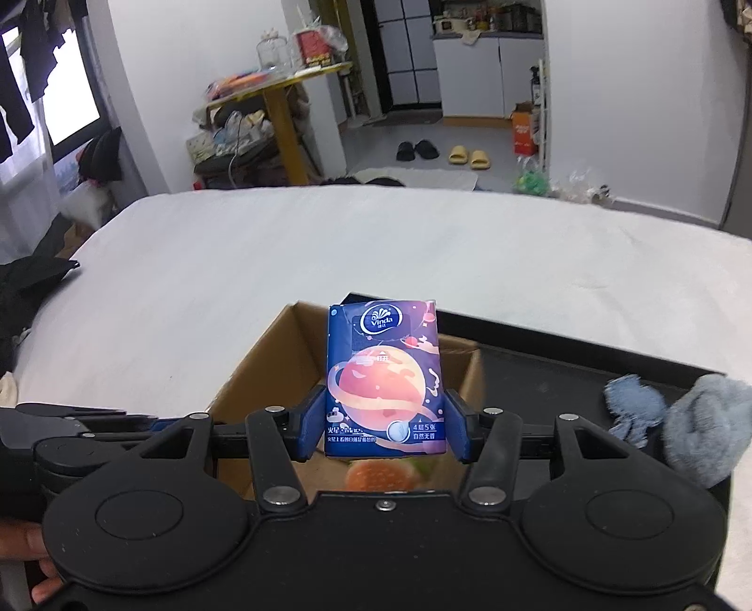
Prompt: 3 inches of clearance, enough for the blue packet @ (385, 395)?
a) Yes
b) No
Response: a) Yes

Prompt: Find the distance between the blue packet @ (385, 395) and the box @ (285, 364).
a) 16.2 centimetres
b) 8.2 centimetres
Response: a) 16.2 centimetres

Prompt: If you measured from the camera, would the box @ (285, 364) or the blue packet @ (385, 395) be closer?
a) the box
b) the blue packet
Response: b) the blue packet

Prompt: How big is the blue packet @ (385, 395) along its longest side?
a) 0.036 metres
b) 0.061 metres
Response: b) 0.061 metres

